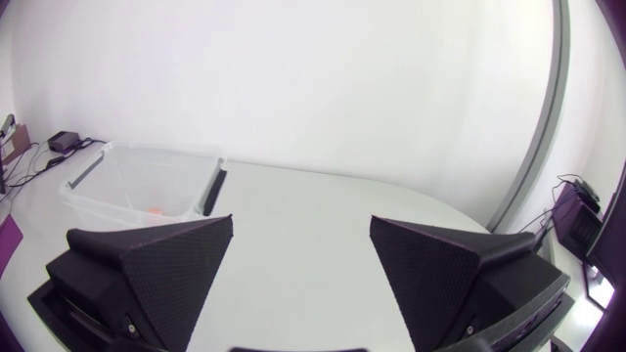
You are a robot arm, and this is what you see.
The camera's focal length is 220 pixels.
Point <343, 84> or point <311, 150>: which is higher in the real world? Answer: Point <343, 84>.
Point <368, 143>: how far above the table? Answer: 4 inches.
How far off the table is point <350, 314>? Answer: 0 inches.
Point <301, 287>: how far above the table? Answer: 0 inches.
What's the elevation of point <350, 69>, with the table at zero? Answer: 12 inches.
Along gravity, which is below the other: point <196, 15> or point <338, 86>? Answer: Point <338, 86>.
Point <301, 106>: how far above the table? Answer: 7 inches.
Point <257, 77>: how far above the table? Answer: 10 inches.
